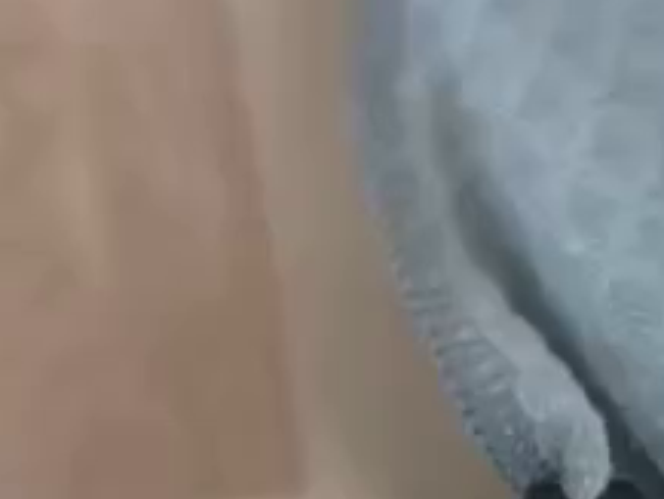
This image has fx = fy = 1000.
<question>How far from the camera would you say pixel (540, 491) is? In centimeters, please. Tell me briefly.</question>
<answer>That's 10.0 cm.</answer>
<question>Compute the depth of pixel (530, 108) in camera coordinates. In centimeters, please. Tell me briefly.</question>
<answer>Looks like 14.0 cm.</answer>
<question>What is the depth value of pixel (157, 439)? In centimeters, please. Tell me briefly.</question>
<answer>Roughly 13.2 cm from the viewpoint.</answer>
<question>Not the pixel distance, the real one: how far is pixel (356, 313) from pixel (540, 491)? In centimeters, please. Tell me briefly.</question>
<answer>That's roughly 4.6 cm.</answer>
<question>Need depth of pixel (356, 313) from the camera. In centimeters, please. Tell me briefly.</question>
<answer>Close to 14.0 cm.</answer>
